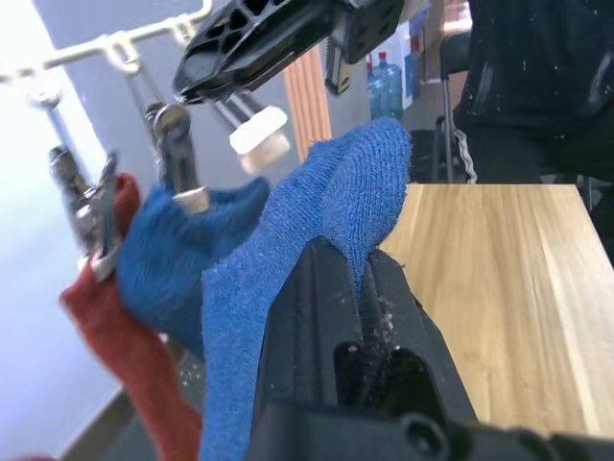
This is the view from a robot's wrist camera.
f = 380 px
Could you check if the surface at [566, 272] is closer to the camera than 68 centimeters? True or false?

True.

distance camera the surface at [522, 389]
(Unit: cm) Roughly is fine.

About 26 centimeters.

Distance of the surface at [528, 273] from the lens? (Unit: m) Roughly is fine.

About 0.35 meters.

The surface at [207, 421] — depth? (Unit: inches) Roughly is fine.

About 4 inches.

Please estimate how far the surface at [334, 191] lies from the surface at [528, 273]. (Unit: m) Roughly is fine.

About 0.32 meters.

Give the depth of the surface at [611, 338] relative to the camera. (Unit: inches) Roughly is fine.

About 11 inches.

